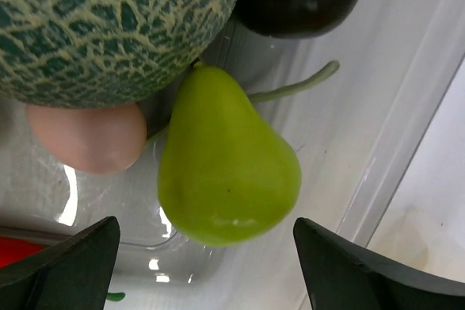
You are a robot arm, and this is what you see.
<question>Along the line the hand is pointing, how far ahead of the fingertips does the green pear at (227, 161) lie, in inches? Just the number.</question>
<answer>0.7</answer>
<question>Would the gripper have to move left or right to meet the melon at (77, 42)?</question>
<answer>left</answer>
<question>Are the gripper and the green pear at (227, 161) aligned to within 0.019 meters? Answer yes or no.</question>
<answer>no</answer>
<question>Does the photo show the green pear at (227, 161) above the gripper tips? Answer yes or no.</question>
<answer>yes</answer>
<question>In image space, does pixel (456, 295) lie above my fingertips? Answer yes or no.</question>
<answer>no</answer>
